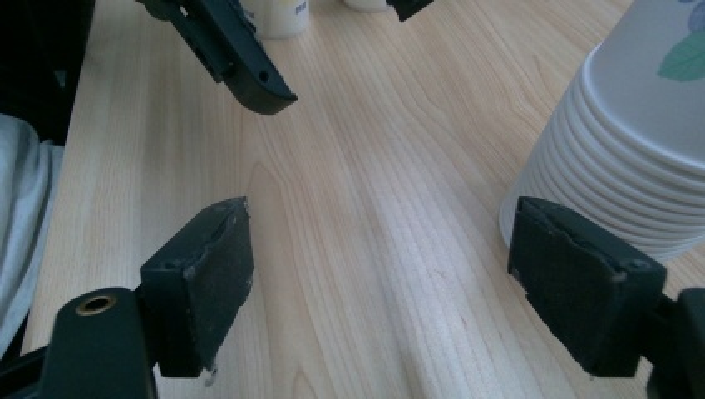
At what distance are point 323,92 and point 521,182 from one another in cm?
15.5

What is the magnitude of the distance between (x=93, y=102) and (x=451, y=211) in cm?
27.4

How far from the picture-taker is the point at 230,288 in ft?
0.263

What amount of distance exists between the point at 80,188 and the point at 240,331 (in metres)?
0.147

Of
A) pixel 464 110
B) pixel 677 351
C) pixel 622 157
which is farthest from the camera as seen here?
pixel 464 110

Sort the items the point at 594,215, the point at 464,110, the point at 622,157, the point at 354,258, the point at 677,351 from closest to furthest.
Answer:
the point at 677,351
the point at 622,157
the point at 594,215
the point at 354,258
the point at 464,110

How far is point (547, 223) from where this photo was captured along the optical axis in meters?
0.080

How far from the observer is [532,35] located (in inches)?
11.72

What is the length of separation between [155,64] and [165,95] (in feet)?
0.144

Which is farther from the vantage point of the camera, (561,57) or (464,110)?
(561,57)

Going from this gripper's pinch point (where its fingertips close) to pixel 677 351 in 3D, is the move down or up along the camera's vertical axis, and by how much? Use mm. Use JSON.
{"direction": "down", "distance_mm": 18}

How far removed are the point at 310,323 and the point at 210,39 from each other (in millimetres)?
129

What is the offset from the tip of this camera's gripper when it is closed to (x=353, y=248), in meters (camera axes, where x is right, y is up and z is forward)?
(-0.008, -0.020, 0.084)

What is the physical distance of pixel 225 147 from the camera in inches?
9.51

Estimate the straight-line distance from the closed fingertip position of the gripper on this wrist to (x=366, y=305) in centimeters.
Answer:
8.1

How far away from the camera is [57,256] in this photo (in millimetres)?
201

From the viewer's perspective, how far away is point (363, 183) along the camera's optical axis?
8.68 inches

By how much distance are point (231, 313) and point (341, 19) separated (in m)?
0.303

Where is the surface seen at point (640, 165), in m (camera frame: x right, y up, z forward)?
(0.088, 0.010, 0.110)

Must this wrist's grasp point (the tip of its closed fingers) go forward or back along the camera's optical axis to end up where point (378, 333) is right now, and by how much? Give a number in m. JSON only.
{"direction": "forward", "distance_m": 0.059}

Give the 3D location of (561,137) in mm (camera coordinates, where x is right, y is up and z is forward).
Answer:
(81, 24, 138)

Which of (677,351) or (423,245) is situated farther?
(423,245)

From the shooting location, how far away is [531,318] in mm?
173

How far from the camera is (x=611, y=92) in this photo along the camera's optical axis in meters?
0.112

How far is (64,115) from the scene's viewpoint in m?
0.284

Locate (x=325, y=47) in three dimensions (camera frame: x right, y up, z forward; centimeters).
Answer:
(-2.2, 12.6, 29.9)

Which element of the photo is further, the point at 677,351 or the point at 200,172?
the point at 200,172
